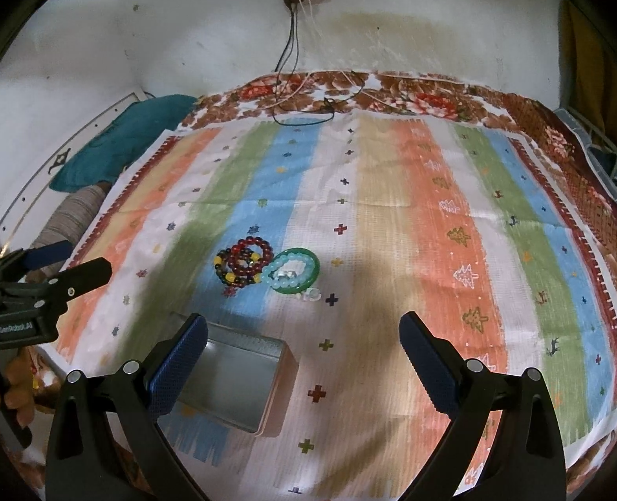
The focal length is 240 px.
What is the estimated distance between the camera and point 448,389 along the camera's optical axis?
6.1 centimetres

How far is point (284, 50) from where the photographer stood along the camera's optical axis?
2.353 feet

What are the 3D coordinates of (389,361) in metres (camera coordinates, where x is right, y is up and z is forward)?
(0.087, -0.119, 0.230)

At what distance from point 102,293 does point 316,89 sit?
2.972 ft

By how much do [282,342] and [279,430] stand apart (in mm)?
98

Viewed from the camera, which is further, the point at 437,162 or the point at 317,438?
the point at 437,162

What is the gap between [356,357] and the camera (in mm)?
239

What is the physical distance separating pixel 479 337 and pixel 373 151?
1.374ft

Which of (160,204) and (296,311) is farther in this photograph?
(160,204)

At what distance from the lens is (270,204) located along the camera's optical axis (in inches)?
16.39

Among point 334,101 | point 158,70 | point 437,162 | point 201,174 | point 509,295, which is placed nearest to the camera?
point 509,295

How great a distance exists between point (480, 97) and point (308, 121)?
2.196ft

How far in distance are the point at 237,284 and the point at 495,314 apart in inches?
14.01

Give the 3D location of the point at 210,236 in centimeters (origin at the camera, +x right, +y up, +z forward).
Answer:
(-16.8, 2.3, 39.0)

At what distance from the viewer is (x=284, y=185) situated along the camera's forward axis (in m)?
0.443

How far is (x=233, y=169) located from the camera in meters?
0.515

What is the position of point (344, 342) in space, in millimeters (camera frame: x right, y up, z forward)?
(40, -103, 253)

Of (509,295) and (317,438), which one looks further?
(509,295)

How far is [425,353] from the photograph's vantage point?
83mm

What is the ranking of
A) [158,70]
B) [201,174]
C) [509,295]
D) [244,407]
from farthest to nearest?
[158,70]
[201,174]
[509,295]
[244,407]

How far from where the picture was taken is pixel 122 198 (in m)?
0.551

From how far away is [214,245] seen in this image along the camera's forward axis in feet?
1.237

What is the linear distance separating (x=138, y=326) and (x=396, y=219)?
42.9cm
